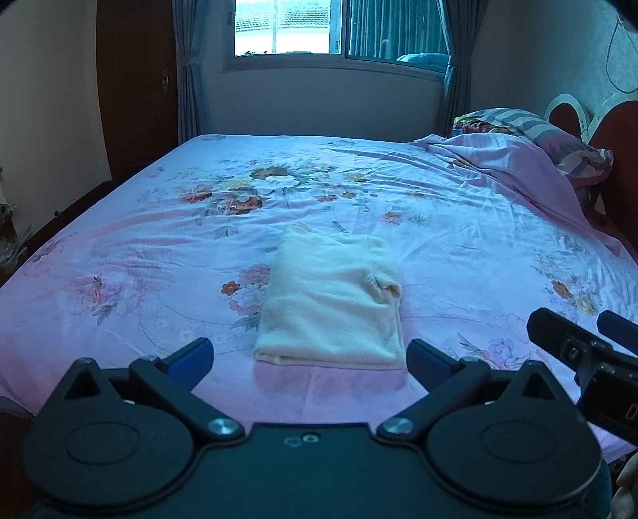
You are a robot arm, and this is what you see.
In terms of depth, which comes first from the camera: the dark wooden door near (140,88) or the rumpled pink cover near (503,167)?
the rumpled pink cover
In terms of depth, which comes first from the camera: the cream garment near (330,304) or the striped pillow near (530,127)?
the cream garment
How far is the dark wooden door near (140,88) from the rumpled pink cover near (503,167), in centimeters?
255.1 centimeters
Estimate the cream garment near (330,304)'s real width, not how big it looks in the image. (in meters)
0.189 meters
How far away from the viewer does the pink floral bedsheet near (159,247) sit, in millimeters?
553 millimeters
